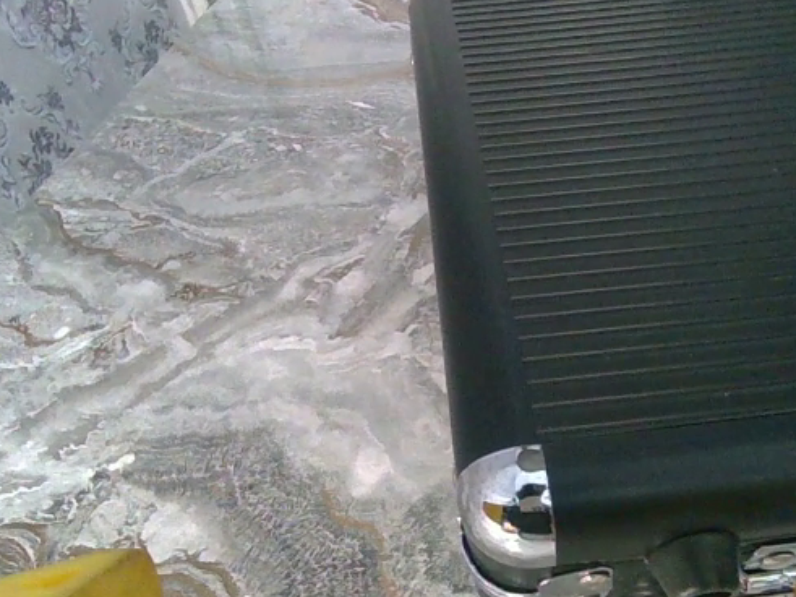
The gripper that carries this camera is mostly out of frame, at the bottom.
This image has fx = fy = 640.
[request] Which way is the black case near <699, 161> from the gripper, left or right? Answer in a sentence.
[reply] To bring the tool in line with the black case near <699, 161>, nudge it right.
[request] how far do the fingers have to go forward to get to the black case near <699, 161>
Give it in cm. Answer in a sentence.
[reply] The forward distance from the fingertips along the gripper's axis to the black case near <699, 161> is 8.3 centimeters.
